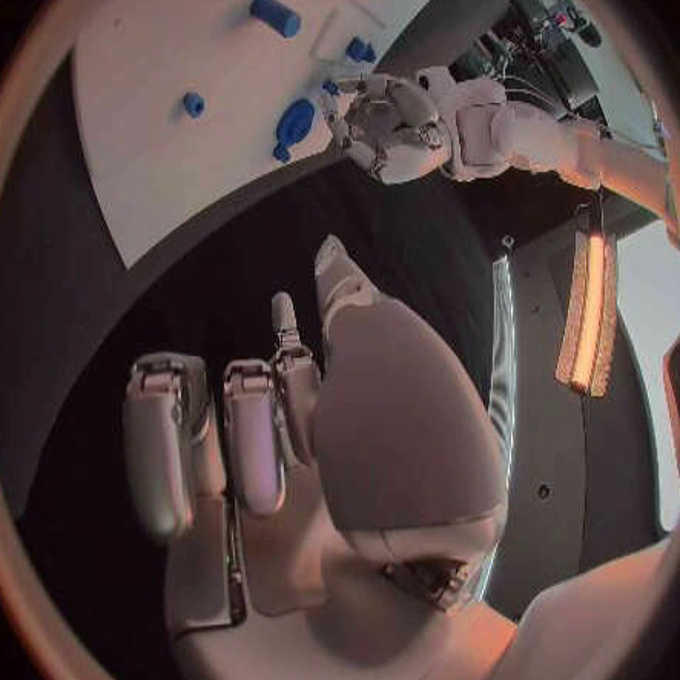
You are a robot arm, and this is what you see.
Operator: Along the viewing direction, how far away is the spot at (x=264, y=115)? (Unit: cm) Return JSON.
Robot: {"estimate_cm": 17.2}
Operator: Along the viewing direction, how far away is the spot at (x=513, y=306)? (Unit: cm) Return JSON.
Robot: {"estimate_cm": 194.6}
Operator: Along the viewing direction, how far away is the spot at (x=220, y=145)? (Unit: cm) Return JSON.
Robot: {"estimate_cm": 15.6}
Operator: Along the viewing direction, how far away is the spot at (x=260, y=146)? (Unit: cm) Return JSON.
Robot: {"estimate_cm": 21.2}
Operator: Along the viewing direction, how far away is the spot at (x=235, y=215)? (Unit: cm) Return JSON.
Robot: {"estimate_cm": 31.4}
